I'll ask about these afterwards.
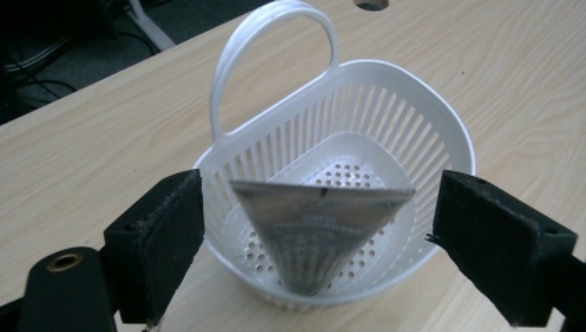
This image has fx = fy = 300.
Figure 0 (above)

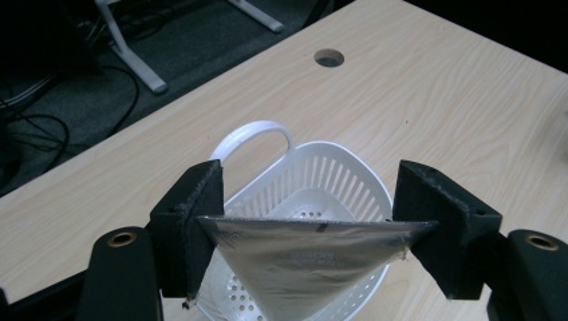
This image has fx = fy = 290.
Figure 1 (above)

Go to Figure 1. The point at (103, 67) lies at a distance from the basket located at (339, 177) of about 1.504 metres.
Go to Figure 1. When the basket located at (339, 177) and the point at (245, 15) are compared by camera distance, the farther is the point at (245, 15).
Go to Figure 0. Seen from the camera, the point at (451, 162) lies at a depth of 0.178 metres.
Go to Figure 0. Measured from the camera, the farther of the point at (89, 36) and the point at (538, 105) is the point at (89, 36).
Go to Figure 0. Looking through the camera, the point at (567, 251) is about 0.064 metres away.
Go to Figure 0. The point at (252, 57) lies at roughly 0.348 metres from the camera.
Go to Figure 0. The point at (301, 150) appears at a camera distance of 0.234 metres.
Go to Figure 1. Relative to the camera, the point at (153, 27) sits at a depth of 1.567 metres.
